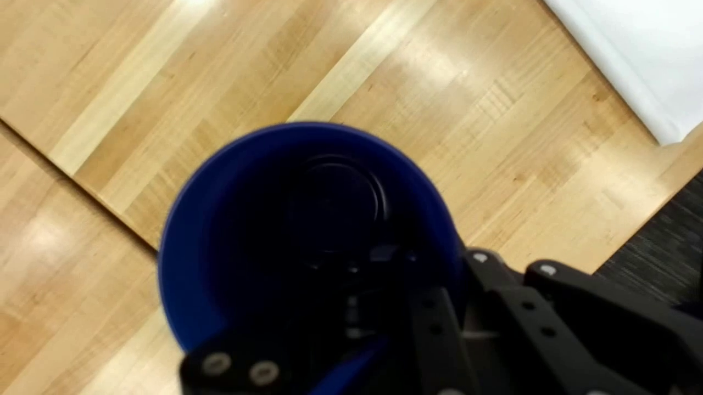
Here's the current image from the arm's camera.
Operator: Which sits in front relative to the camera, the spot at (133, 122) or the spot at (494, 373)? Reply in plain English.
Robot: The spot at (494, 373) is closest.
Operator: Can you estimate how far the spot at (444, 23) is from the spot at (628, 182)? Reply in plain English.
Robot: Somewhere around 20.6 cm.
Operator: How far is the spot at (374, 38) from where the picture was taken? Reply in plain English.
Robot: 33.3 cm from the camera.
